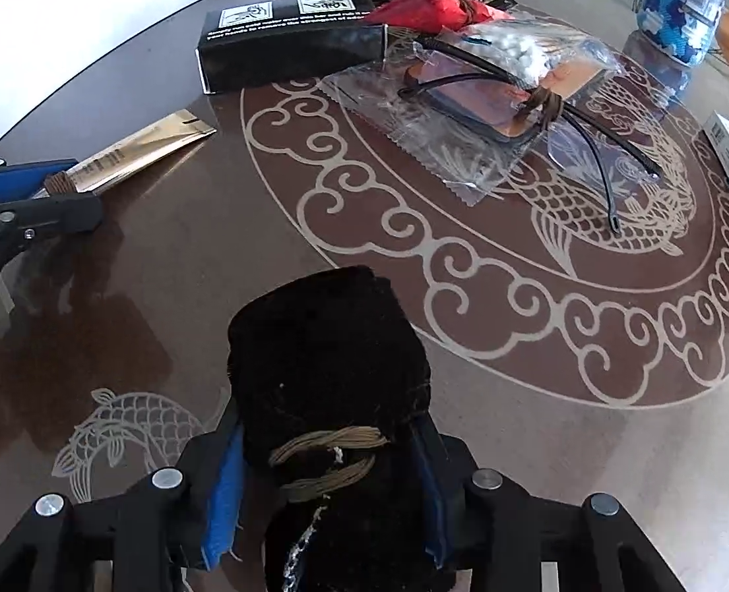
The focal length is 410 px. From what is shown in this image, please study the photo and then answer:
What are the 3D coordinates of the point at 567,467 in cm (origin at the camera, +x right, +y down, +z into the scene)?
(7.3, 6.0, 12.2)

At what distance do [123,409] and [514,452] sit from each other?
0.140m

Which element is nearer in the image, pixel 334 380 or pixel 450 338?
pixel 334 380

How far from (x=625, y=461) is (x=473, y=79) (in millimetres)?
177

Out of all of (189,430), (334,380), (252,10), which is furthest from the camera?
(252,10)

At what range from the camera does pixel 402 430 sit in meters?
0.100

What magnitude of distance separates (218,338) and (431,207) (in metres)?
0.100

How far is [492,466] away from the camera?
12.3 cm

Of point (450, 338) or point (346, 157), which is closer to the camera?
point (450, 338)

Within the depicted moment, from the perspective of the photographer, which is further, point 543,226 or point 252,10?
point 252,10

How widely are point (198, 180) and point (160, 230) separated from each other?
0.099 ft

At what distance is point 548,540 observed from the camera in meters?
0.066

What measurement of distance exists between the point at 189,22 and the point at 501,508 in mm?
358

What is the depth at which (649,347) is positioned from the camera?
0.467 ft

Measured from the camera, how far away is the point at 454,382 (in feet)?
0.444

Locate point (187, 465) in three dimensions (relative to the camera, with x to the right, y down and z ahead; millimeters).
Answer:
(-40, 39, 81)

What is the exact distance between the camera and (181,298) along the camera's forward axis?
0.145 metres

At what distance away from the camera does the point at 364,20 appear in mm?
174

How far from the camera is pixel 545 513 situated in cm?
7.3

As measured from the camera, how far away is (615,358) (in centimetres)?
14.0

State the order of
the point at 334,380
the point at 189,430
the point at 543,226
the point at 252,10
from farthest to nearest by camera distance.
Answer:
the point at 252,10 > the point at 543,226 > the point at 189,430 > the point at 334,380

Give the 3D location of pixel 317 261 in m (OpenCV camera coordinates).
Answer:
(-0.018, -0.013, 0.153)

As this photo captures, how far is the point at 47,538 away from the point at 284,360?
7.4 centimetres
